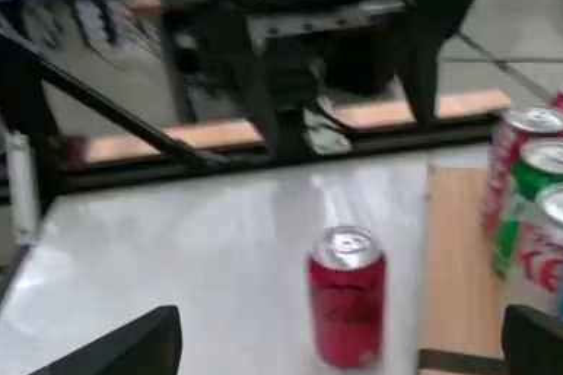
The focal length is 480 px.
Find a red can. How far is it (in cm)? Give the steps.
Location: (347, 296)
Opposite edges: (309, 296), (384, 296)
Size in pixels = 384 - 309 = 75 px
True size ≈ 6.0 cm
Distance = focal length * true size / size in pixels = 480 * 6.0 / 75 = 38.4 cm
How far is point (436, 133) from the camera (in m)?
0.727
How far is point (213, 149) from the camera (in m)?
0.742
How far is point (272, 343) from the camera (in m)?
0.469
